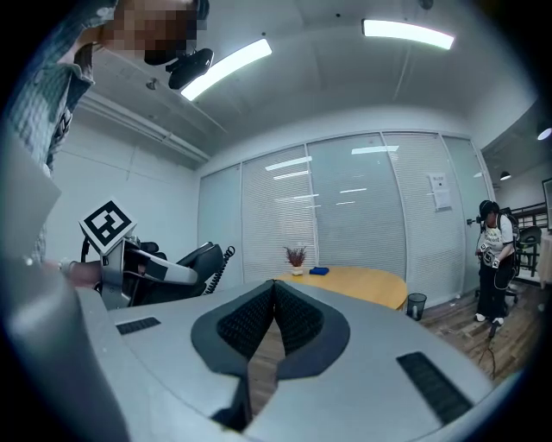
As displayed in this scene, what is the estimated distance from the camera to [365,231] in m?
1.288

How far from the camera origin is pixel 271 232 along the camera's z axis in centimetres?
170.1

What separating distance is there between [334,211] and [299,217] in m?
0.417

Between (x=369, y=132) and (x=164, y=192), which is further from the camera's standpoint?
(x=164, y=192)

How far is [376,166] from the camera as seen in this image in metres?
1.281

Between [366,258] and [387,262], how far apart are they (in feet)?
0.867

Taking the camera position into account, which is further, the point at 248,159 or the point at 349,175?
the point at 248,159

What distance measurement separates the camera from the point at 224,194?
2.075 metres

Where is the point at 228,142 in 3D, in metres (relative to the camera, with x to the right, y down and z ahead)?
(-0.925, -1.448, 2.181)

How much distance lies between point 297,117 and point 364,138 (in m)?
1.028

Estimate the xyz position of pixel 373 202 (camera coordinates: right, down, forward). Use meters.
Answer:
(1.080, -0.179, 1.278)

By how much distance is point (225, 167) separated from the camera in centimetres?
212.0

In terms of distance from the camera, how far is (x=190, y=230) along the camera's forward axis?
217.4cm

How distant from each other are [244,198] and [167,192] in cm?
145.9

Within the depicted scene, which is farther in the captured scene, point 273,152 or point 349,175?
point 273,152

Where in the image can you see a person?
(492,258)

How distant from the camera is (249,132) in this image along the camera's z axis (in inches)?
79.58

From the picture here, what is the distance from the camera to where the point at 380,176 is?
49.49 inches
